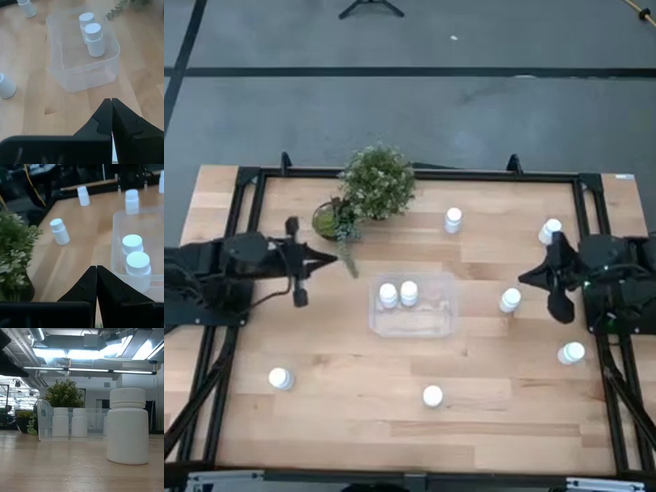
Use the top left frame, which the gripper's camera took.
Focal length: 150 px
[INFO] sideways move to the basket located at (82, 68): Left by 3.2 centimetres
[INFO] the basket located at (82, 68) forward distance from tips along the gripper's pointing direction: 14.5 centimetres
